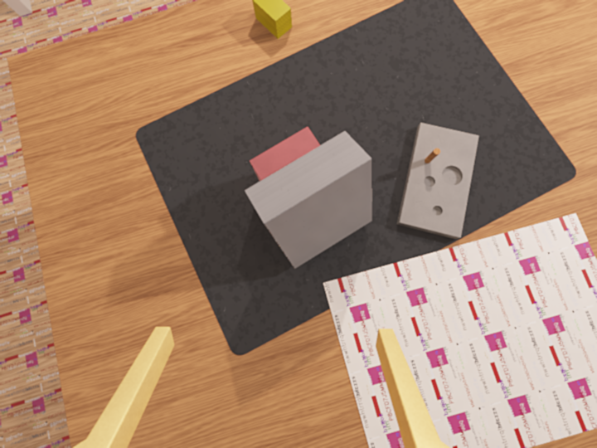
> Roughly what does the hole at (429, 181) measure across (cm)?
1.3
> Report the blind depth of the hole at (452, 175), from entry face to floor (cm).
0.4
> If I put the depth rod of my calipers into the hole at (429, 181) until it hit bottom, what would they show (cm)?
0.3
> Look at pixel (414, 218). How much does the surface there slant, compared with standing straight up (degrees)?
90
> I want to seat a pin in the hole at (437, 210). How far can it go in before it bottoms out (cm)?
0.4
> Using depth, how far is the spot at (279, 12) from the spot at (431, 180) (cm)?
27.3
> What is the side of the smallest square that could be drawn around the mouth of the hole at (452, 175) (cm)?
2.3
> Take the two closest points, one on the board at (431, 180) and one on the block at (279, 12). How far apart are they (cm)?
20.9
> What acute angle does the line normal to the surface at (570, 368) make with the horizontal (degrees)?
90
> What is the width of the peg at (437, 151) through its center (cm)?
0.7
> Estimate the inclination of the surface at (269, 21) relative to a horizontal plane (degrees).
89
